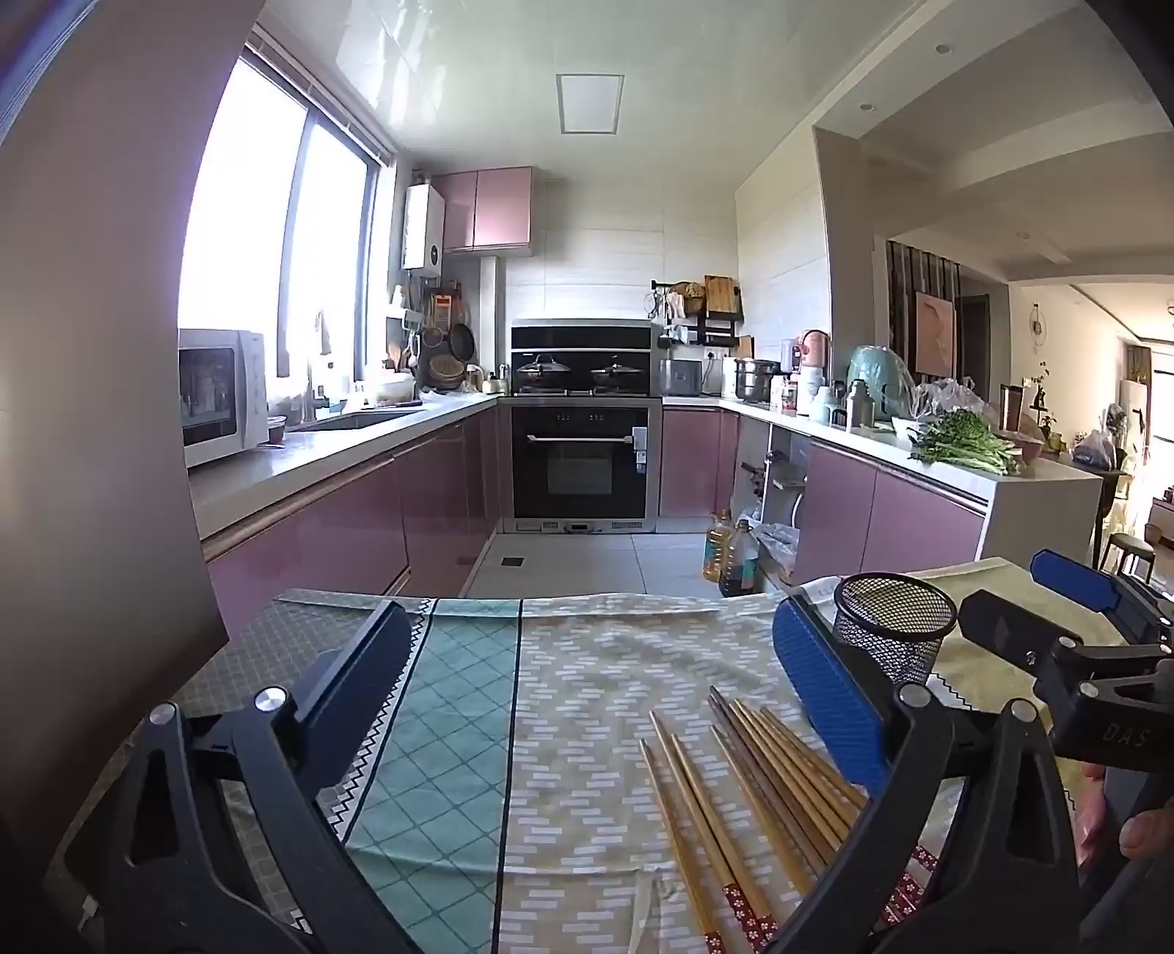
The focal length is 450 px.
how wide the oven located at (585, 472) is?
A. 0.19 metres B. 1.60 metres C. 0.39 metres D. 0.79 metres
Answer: D.
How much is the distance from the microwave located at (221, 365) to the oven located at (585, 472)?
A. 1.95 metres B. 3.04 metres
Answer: A.
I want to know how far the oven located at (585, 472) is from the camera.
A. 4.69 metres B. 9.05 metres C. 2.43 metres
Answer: C.
